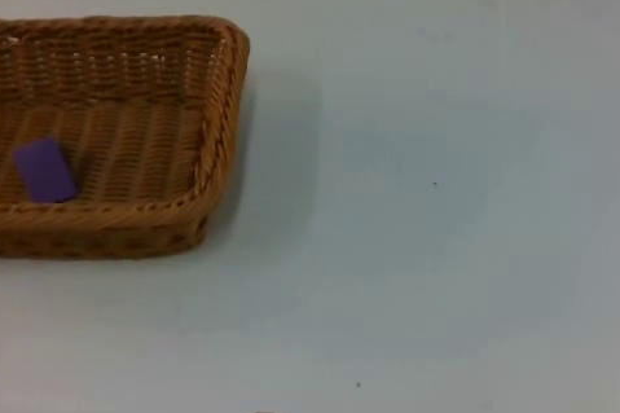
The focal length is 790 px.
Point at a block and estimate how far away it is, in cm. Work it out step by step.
Location: (44, 171)
Edges: (24, 182), (67, 163)
Span in pixels = sqrt((67 - 24)**2 + (182 - 163)**2) = 47 px
Actual span ~ 3.0 cm
Depth = focal length * actual span / span in pixels = 790 * 3.0 / 47 = 50.4 cm
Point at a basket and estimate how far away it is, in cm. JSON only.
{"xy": [224, 118], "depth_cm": 50.1}
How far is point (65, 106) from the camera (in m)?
0.598
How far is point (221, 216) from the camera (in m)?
0.521
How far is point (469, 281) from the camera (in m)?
0.477
